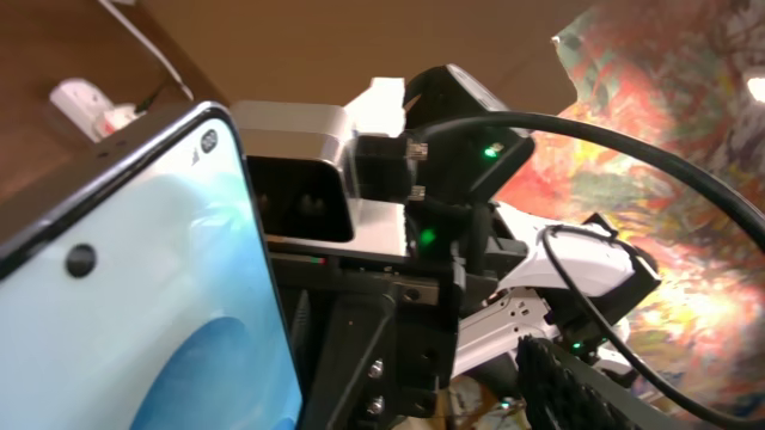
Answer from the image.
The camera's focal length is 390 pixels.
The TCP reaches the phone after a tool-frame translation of 0.030 m left, 0.036 m up and 0.034 m back.
